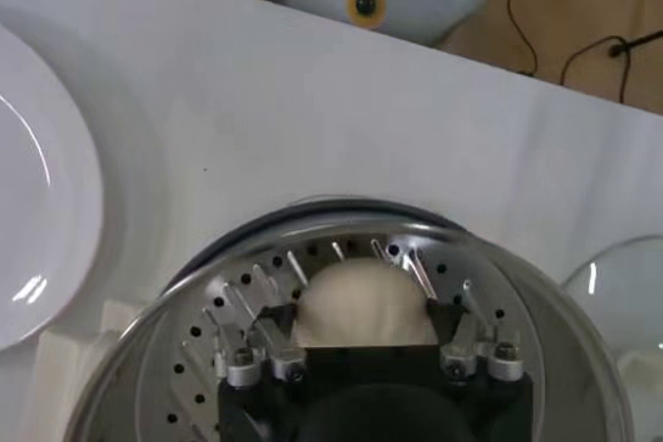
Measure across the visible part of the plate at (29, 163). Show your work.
True size ≈ 25.4 cm
Opposite edges: (31, 50), (31, 334)
Size in pixels = 334 - 50 = 284 px
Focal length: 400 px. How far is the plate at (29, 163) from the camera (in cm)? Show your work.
Distance = focal length × true size / size in pixels = 400 × 25.4 / 284 = 35.8 cm
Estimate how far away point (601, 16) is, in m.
1.149
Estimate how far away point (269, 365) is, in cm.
15.0
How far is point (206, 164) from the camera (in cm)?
38.2
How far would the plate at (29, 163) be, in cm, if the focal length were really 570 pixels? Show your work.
Distance = focal length × true size / size in pixels = 570 × 25.4 / 284 = 51.0 cm
